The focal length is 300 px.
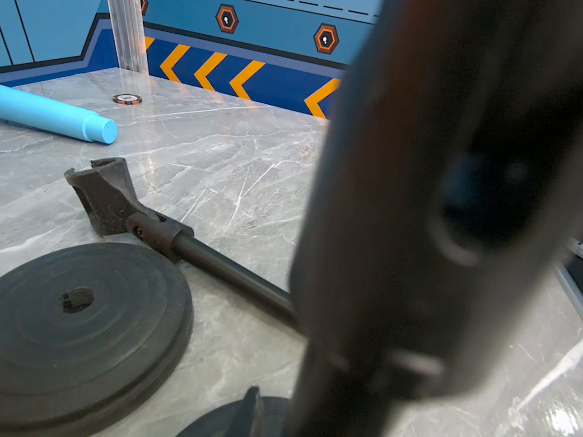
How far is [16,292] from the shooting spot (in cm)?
16.0

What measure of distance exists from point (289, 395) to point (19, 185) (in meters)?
0.283

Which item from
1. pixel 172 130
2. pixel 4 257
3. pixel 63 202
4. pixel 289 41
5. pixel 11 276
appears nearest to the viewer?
pixel 11 276

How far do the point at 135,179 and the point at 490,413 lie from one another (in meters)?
0.327

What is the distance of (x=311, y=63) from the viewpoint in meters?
0.589

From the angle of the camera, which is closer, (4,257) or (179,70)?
(4,257)

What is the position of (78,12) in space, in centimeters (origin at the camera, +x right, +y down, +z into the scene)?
(-38.5, -34.9, 57.0)

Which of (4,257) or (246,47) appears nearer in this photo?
(4,257)

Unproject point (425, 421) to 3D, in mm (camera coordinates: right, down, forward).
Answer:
(71, 101, 156)

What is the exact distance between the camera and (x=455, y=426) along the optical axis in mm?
156

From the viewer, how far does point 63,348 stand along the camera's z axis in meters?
0.141

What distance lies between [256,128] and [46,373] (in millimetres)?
379

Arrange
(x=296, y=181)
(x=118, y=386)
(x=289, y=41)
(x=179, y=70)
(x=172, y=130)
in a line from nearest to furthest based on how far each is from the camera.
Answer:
1. (x=118, y=386)
2. (x=296, y=181)
3. (x=172, y=130)
4. (x=289, y=41)
5. (x=179, y=70)

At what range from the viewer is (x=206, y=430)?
13.3 centimetres

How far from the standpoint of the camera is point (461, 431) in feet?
0.506

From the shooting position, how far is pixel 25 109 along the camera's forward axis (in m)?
0.339

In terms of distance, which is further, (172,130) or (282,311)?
(172,130)

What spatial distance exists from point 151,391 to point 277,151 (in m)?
0.307

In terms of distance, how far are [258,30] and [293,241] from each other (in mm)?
487

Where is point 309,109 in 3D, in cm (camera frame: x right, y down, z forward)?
(3.7, -20.9, 62.9)

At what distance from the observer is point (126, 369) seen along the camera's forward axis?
14.2cm

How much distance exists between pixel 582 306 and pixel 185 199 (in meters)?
0.353

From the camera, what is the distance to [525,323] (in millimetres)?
221
